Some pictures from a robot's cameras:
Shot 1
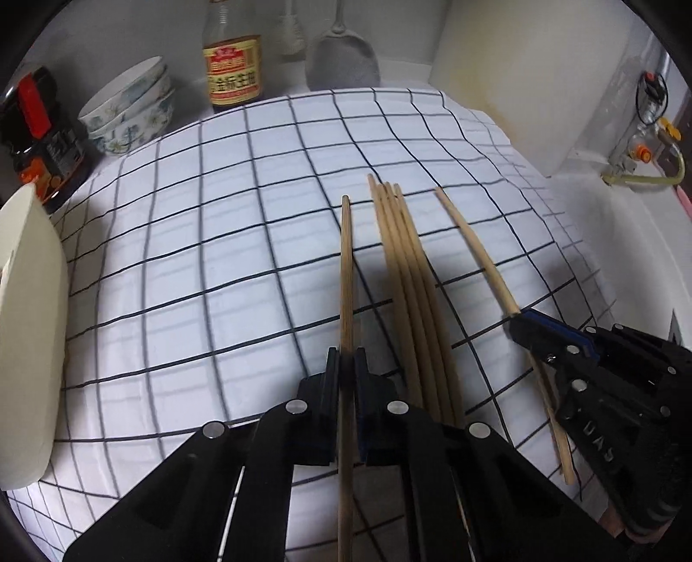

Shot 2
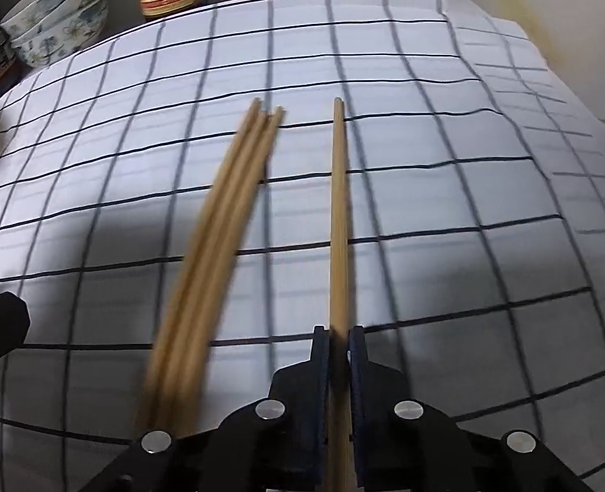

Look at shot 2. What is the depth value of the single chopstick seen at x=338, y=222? The z-distance from the camera to the single chopstick seen at x=338, y=222 is 0.154 meters.
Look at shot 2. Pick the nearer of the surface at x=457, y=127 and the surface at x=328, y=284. Between the surface at x=457, y=127 and the surface at x=328, y=284, the one that comes first in depth is the surface at x=328, y=284.
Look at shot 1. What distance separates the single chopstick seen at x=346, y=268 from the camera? From the look of it, the single chopstick seen at x=346, y=268 is 0.157 meters from the camera.
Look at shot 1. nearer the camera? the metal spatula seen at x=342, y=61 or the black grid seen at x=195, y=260 Of the metal spatula seen at x=342, y=61 and the black grid seen at x=195, y=260, the shallower in depth is the black grid.
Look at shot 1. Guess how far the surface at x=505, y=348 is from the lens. From the lens, the surface at x=505, y=348 is about 0.145 meters away.
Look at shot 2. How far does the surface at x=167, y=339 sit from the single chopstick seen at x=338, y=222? The single chopstick seen at x=338, y=222 and the surface at x=167, y=339 sit about 0.086 meters from each other.
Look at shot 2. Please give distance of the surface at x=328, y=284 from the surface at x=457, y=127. The distance of the surface at x=328, y=284 from the surface at x=457, y=127 is about 0.119 meters.
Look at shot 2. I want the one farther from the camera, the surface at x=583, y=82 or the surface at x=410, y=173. Of the pair the surface at x=583, y=82 and the surface at x=410, y=173, the one farther out is the surface at x=583, y=82.
